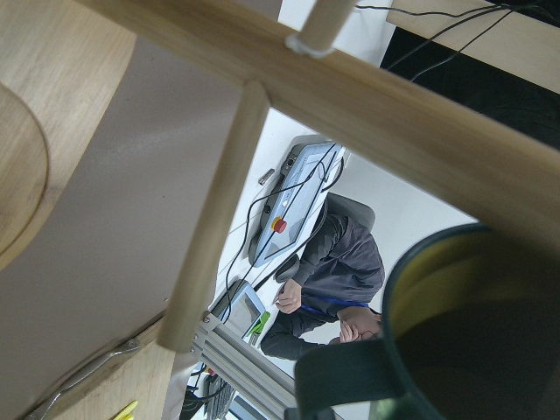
If I'm looking through this camera, how far away is point (x=2, y=180), in metres? Digits only.
=> 0.200
If I'm looking through this camera, how far away is the thick round post located at (x=394, y=105), in metres? Digits only.
=> 0.106
If I'm looking through this camera, how far away is point (x=206, y=346), in metres? Digits only.
=> 0.547
If I'm looking through this camera, how far away is point (x=28, y=122), in metres? Digits only.
=> 0.196
If I'm looking through this camera, how far away is point (x=213, y=80), in metres? Digits only.
=> 0.310
If I'm looking through this camera, how far away is point (x=206, y=325), in metres? Digits only.
=> 0.544
How far back from the lens is point (x=117, y=269), in metres? Digits only.
=> 0.337
